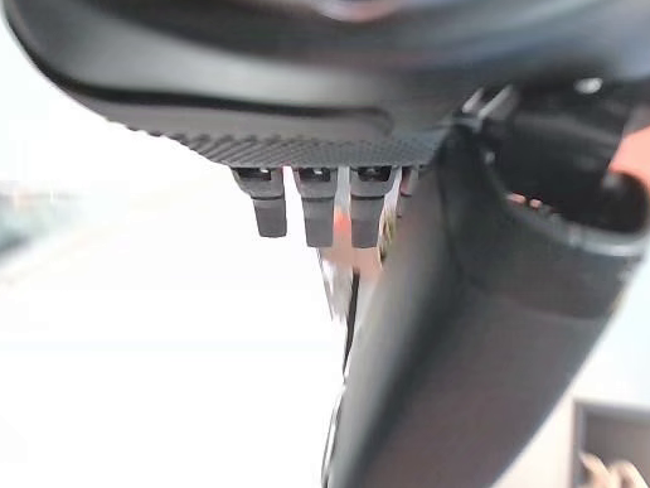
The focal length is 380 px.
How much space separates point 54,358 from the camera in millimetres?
199

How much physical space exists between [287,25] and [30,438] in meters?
0.218

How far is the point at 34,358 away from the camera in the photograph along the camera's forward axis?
188mm

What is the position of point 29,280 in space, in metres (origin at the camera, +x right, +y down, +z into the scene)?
(-0.139, 0.018, 0.187)

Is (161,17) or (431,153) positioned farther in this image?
(431,153)

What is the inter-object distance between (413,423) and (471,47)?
0.055 meters

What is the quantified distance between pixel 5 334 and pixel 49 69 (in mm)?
168

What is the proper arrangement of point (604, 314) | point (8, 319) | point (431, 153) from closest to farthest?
1. point (604, 314)
2. point (431, 153)
3. point (8, 319)

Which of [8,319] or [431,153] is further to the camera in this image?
[8,319]

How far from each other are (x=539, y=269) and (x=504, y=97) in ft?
0.078

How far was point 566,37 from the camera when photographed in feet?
0.135

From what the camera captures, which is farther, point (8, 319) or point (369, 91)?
point (8, 319)

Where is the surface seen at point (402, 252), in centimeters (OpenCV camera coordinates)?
(1.3, 0.2, 6.1)

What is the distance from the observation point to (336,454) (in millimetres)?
81

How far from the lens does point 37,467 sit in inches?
7.02

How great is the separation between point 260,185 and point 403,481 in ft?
0.333

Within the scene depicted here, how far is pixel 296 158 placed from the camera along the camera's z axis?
0.085 m

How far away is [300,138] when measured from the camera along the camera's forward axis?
70 mm

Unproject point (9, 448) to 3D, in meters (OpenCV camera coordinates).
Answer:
(-0.134, 0.087, 0.165)

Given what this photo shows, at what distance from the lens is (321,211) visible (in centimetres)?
15.3

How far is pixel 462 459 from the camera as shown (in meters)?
0.061

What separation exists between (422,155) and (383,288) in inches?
1.20

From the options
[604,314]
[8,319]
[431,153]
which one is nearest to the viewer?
[604,314]
